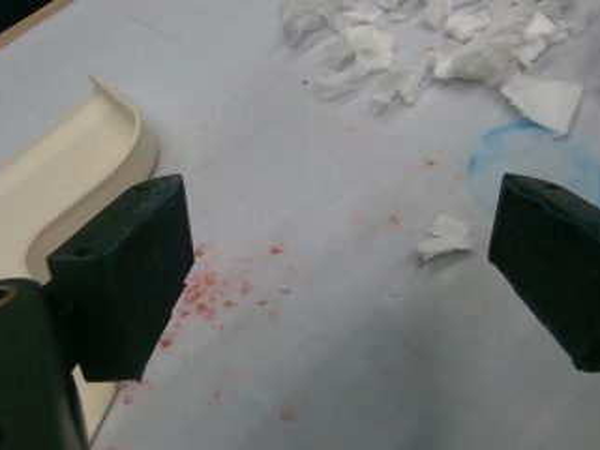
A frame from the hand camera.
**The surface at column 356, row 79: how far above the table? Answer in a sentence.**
Relative to the table, the height of the surface at column 356, row 79 is 0.0cm.

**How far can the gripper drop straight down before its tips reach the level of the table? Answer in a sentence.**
The fingertips are 4.0cm off the table.

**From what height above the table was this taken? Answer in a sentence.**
The lens's height over the table is 12.6cm.

